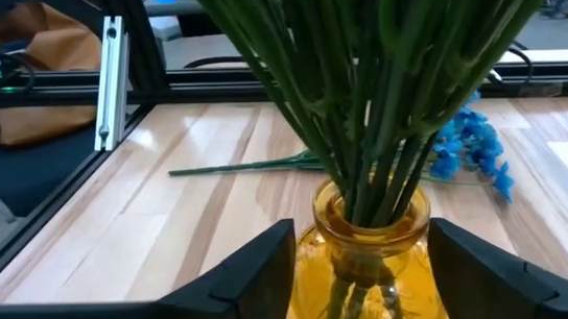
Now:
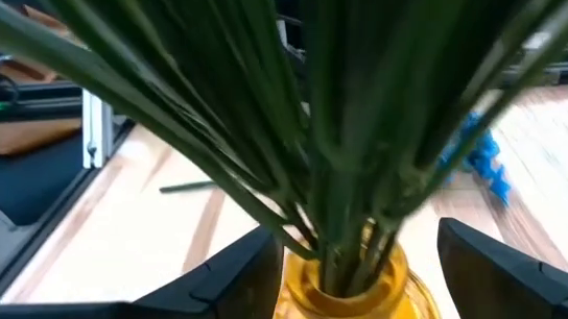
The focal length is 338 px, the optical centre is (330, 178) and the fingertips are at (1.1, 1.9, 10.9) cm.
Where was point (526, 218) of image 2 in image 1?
[528, 212]
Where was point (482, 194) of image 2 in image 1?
[485, 189]
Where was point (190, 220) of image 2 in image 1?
[196, 207]
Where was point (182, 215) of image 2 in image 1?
[189, 198]
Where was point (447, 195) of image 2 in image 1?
[451, 189]
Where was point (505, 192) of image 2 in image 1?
[508, 188]
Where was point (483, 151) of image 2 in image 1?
[487, 151]
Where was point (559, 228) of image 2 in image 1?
[560, 223]
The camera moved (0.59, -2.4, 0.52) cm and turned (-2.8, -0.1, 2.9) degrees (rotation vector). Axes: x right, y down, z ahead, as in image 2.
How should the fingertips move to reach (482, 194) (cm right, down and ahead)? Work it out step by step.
Same point in image 1: (485, 189)
Lens distortion: small
With the camera's turn undone = (485, 189) rotated by (2.8, 0.1, -2.9) degrees = (486, 165)
Shift in y = 165 − 194 = -29 px
Pixels from centre = 165 − 178 = -13 px
Depth = (focal length × move down − pixels from centre × move ahead) / shift = (338 × (-2.4) − (-13) × 0.52) / (-29) = (-811.2 − (-6.76)) / (-29) = -804.44 / (-29) = 27.7 cm
Right of the camera = (x − centre x) × depth / focal length = (482 − 330) × 27.7 / 338 = 12.5 cm
Down from the camera = (y − centre y) × depth / focal length = (194 − 178) × 27.7 / 338 = 1.3 cm
From the fingertips = (right, down, depth) − fingertips = (12.5, 1.3, 27.7) − (1.1, 1.9, 10.9) = (11.4, -0.6, 16.8) cm
Between the fingers? no
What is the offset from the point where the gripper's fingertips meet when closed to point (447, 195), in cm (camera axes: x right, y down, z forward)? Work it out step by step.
Same point in image 1: (451, 189)
Lens distortion: small
With the camera's turn undone = (451, 189) rotated by (2.8, 0.1, -2.9) degrees = (452, 166)
Shift in y = 166 − 195 = -29 px
Pixels from centre = 166 − 178 = -12 px
Depth = (focal length × move down − pixels from centre × move ahead) / shift = (338 × (-2.4) − (-12) × 0.52) / (-29) = (-811.2 − (-6.24)) / (-29) = -804.96 / (-29) = 27.8 cm
Right of the camera = (x − centre x) × depth / focal length = (447 − 330) × 27.8 / 338 = 9.6 cm
Down from the camera = (y − centre y) × depth / focal length = (195 − 178) × 27.8 / 338 = 1.4 cm
From the fingertips = (right, down, depth) − fingertips = (9.6, 1.4, 27.8) − (1.1, 1.9, 10.9) = (8.5, -0.5, 16.9) cm
Between the fingers? no
